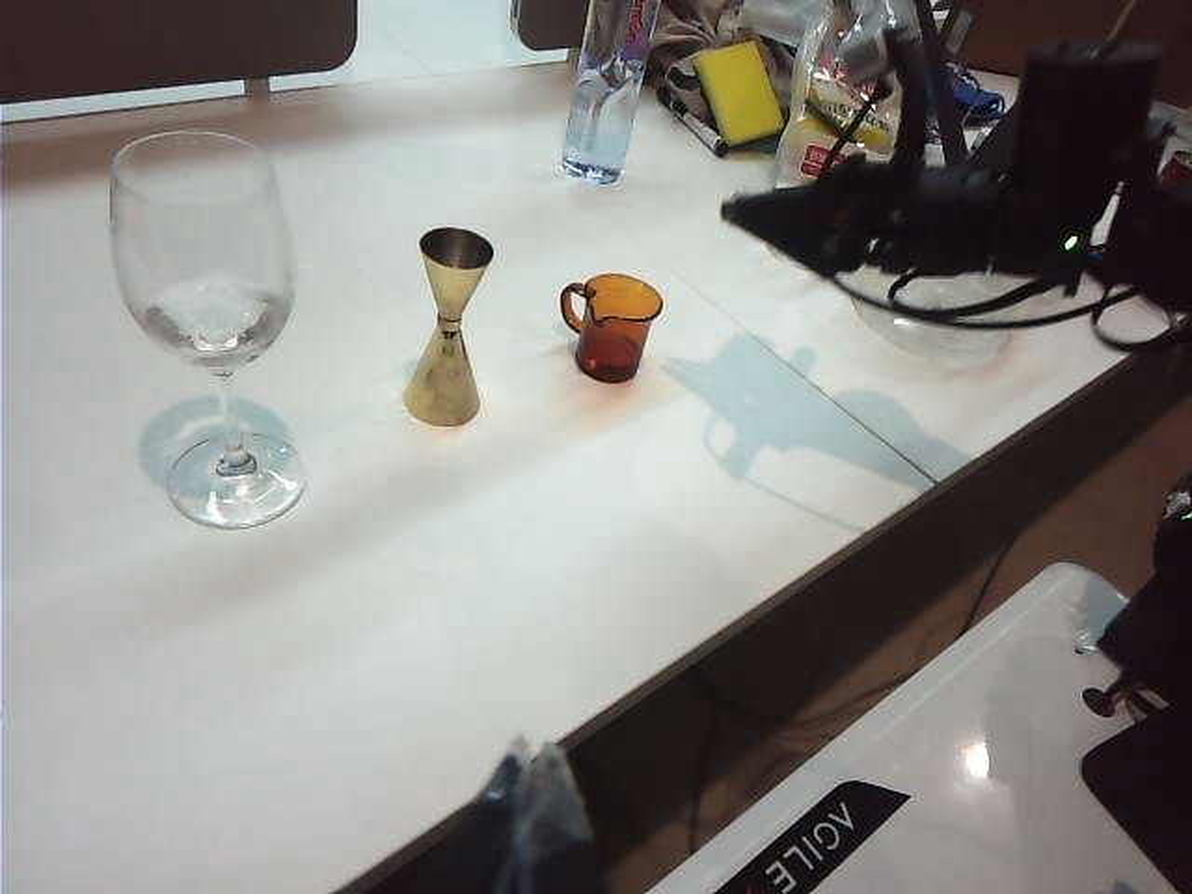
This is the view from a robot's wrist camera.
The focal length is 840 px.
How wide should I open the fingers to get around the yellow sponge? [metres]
0.070 m.
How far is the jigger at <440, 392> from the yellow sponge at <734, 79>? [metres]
0.591 m.
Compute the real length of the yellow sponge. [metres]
0.102 m.
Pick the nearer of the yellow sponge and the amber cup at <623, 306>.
The amber cup.
